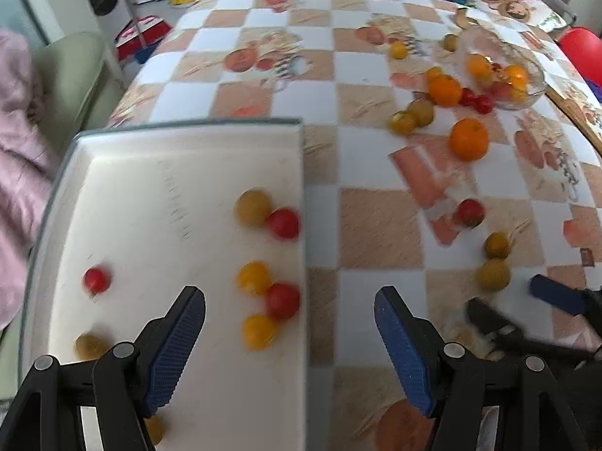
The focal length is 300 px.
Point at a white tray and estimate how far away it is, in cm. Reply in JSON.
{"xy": [143, 202], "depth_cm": 22.3}
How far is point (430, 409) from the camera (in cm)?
5.8
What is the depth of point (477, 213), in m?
0.196
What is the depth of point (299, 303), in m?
0.175
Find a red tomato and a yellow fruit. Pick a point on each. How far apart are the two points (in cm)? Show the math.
Red tomato: pixel (282, 297), depth: about 17.5 cm
Yellow fruit: pixel (492, 275), depth: about 17.3 cm
Gap across the image: about 14.8 cm
Depth gap = 17.5 - 17.3 = 0.2 cm
Straight-line distance = sqrt(gap across the image^2 + depth gap^2) = sqrt(14.8^2 + 0.2^2) = 14.8 cm
